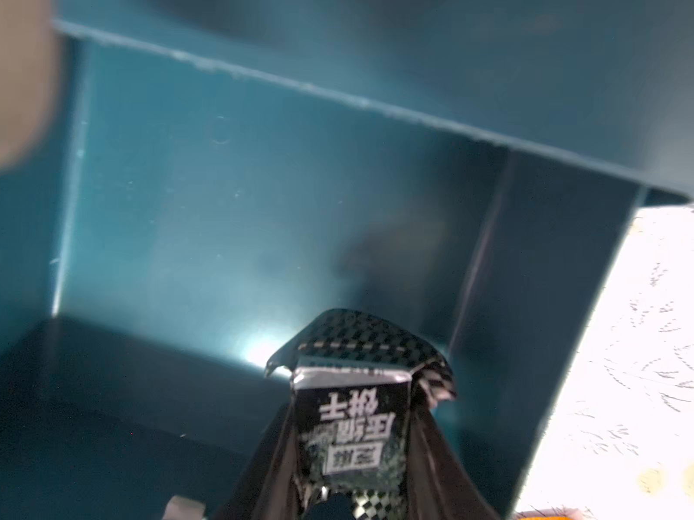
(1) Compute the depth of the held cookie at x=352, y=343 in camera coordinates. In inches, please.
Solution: Roughly 3.4 inches.
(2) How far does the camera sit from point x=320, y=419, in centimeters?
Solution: I'd estimate 7.8 centimeters.
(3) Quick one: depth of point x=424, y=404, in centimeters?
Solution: I'd say 8.6 centimeters.
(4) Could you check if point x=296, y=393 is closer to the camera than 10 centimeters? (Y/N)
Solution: Y
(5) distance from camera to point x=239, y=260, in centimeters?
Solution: Looks like 14.8 centimeters.
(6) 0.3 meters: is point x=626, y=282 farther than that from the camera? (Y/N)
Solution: N
